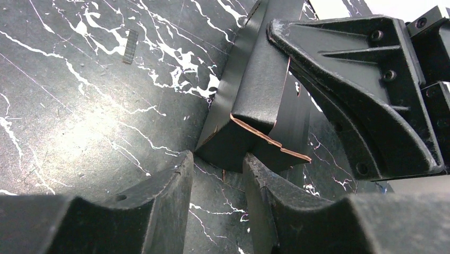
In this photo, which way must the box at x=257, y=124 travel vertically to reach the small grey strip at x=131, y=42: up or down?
up
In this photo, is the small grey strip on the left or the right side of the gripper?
left
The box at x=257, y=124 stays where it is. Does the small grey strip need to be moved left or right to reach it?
right
